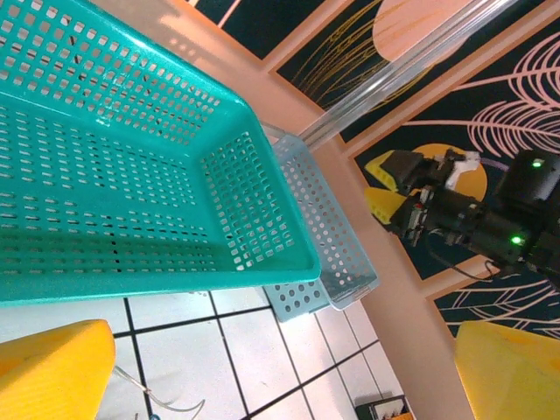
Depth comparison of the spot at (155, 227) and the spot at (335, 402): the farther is the spot at (335, 402).
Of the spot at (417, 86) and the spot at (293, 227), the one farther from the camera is the spot at (417, 86).
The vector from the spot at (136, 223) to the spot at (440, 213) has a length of 338 millimetres.
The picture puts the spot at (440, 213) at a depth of 406 millimetres.
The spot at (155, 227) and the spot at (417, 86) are 639 millimetres apart.
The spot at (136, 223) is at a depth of 345 millimetres.
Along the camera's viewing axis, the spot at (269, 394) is 367 millimetres out.
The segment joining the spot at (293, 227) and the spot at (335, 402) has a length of 244 millimetres.
